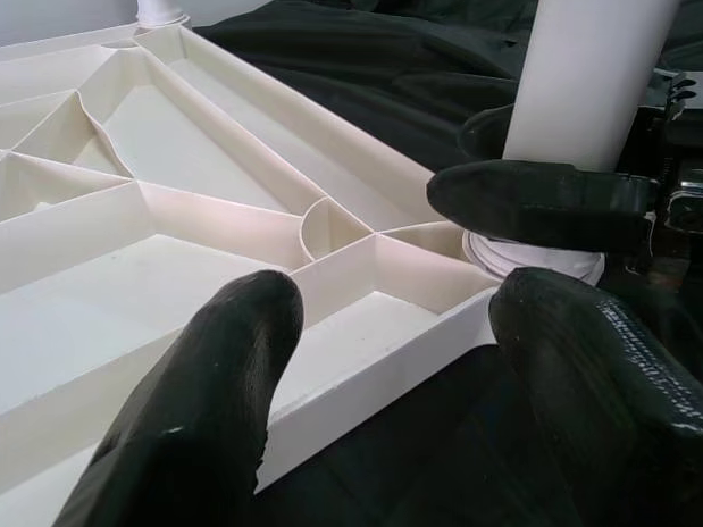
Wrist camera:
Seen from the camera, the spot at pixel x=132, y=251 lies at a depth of 13.8 cm.
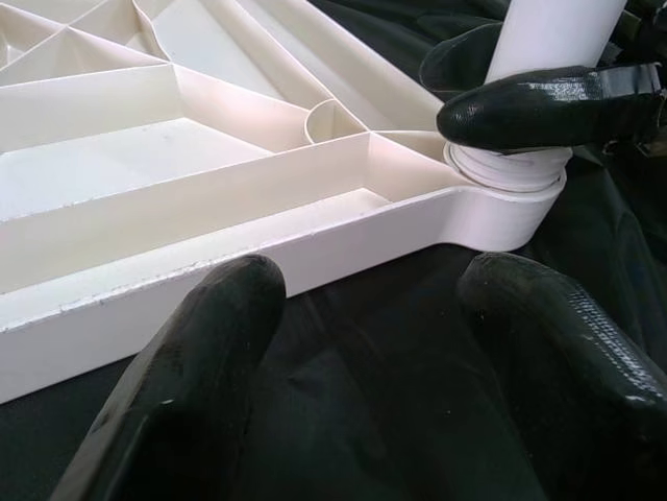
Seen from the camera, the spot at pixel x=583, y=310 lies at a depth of 6.4 cm.
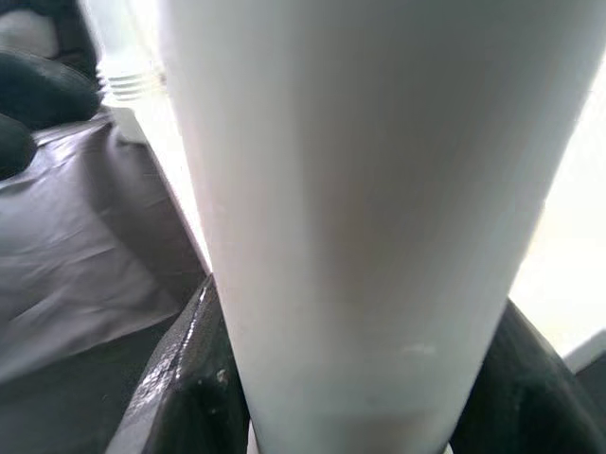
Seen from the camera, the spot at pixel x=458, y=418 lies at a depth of 6.3 cm.
